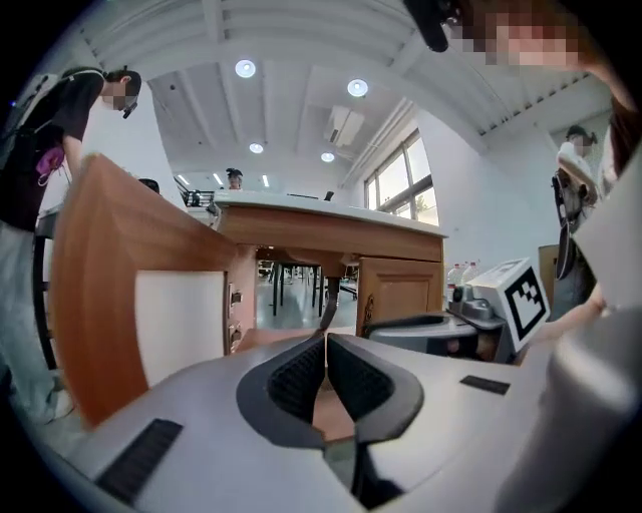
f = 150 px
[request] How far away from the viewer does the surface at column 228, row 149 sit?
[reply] Approx. 552.5 cm
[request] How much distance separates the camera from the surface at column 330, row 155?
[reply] Approx. 544.9 cm
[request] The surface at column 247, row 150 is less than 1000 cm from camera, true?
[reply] Yes
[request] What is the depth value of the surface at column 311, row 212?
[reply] Approx. 29.2 cm
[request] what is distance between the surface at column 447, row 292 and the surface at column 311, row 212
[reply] Approx. 221.2 cm
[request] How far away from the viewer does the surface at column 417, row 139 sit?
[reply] Approx. 324.3 cm
